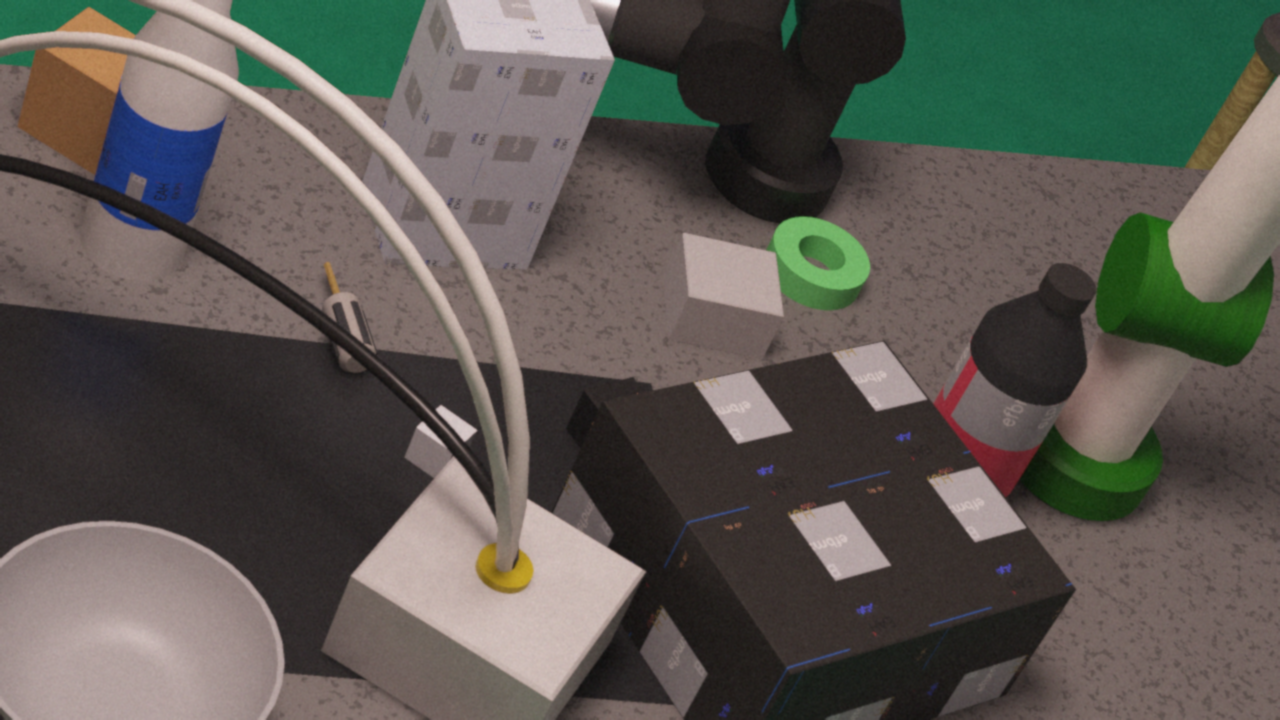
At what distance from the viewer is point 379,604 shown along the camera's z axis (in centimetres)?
139.4

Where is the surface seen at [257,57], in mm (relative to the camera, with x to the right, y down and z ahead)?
(-180, -142, 1314)

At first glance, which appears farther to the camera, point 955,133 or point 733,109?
point 955,133

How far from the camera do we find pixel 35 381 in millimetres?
1500

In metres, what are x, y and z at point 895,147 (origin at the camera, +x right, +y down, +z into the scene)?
(0.175, -0.145, 1.910)

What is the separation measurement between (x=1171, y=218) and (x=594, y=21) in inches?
21.39

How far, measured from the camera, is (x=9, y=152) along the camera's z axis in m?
1.62

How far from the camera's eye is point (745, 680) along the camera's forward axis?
1.43 metres

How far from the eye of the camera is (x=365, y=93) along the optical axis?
9.249 feet

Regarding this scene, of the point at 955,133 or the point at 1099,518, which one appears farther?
the point at 955,133

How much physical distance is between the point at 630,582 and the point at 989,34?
193.7 cm

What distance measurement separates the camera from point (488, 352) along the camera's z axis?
5.357ft

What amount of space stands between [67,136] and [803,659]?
1.786 ft

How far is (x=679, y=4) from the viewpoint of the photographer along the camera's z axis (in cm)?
168.3

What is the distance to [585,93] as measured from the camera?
1.60 meters

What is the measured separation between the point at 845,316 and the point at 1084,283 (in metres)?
0.22

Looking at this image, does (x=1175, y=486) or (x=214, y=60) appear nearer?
(x=214, y=60)
